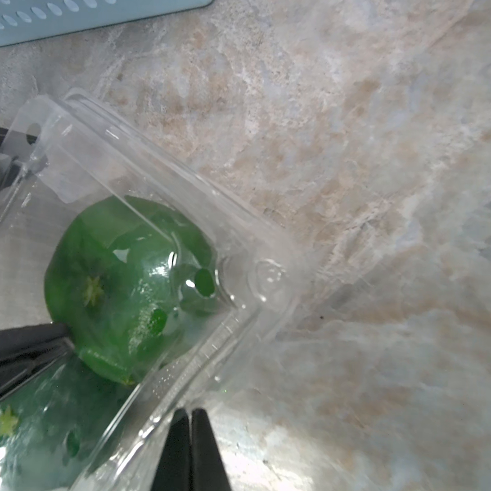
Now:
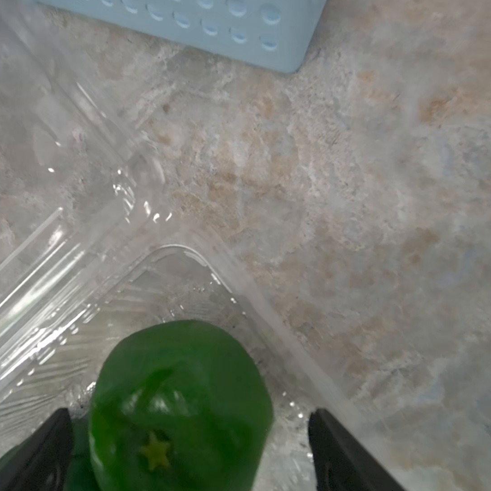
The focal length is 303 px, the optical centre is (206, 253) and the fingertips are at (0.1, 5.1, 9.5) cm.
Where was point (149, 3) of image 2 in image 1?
out of view
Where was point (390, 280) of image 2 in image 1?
[339, 140]
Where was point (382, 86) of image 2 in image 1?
out of view
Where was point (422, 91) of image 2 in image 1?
out of view
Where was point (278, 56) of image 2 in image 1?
out of view
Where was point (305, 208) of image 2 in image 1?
[246, 108]
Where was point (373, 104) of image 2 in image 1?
out of view
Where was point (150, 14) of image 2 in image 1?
[71, 7]
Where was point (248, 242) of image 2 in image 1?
[202, 157]
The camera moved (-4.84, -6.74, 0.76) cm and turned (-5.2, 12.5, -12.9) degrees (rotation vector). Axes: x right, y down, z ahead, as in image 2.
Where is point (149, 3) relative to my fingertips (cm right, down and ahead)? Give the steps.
In image 1: out of view, so can't triangulate
Depth by eye: about 14.7 cm
Right of the camera: about -2.8 cm
Down from the camera: about -11.3 cm
From the fingertips = (right, down, depth) - fingertips = (-2.8, -11.3, 14.7) - (0.1, 5.1, 9.5) = (-2.9, -16.4, 5.2) cm
Would closing now pinch that exact spot? no
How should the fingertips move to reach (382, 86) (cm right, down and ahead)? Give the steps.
In image 1: out of view, so can't triangulate
Depth by eye: about 15.7 cm
Right of the camera: about 9.2 cm
Down from the camera: about -8.1 cm
From the fingertips = (right, down, depth) - fingertips = (9.2, -8.1, 15.7) - (0.1, 5.1, 9.5) = (9.1, -13.2, 6.2) cm
Would closing now pinch that exact spot? no
